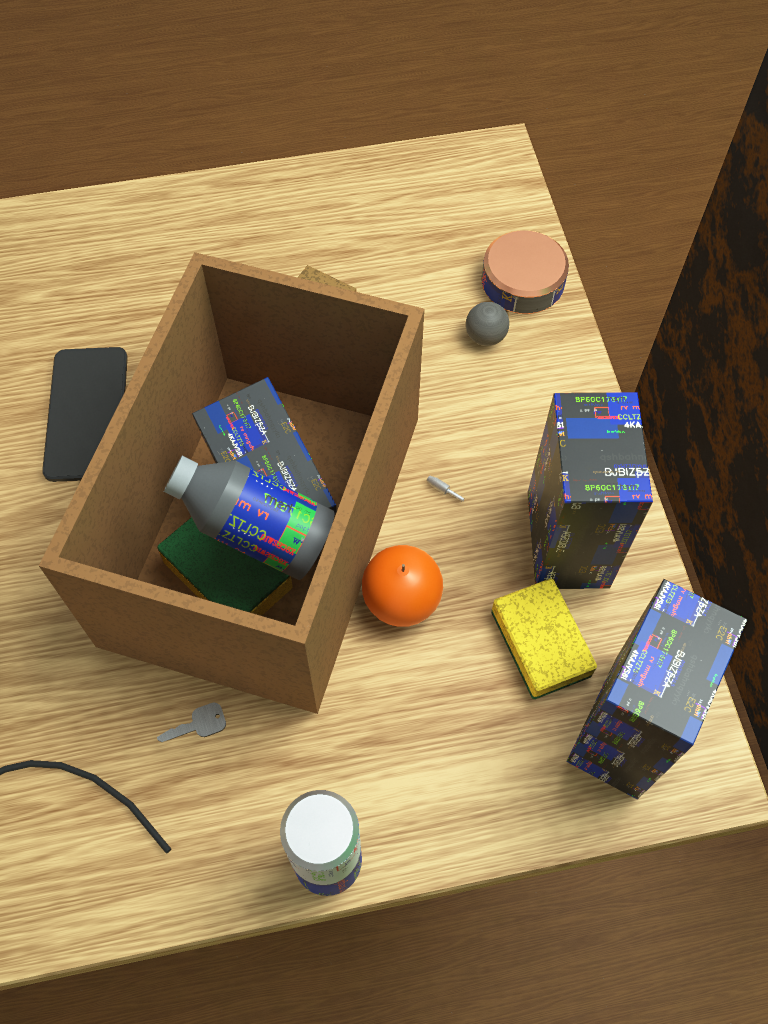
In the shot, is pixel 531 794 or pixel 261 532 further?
pixel 531 794

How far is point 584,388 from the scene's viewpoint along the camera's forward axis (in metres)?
1.025

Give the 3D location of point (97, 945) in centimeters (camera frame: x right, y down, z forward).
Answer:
(-21.6, 32.7, 79.6)

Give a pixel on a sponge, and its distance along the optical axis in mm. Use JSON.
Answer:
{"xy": [543, 638], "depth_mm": 880}

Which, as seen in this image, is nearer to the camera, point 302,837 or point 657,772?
point 302,837

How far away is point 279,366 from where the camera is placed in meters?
0.979

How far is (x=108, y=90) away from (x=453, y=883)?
1.854 meters

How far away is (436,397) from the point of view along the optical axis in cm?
102.0

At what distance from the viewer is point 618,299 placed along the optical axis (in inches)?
75.05

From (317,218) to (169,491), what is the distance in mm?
463

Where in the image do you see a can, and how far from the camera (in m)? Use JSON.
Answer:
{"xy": [322, 841], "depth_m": 0.701}

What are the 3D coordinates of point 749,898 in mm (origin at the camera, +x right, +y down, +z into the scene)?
(499, 528, 1442)

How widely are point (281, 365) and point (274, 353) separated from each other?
1.8 centimetres

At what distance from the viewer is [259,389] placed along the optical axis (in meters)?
0.863

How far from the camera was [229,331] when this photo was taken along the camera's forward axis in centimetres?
95.2

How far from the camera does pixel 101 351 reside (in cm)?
103.3

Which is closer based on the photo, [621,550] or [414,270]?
[621,550]

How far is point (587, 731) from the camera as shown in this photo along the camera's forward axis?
776 mm

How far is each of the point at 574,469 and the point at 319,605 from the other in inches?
8.59
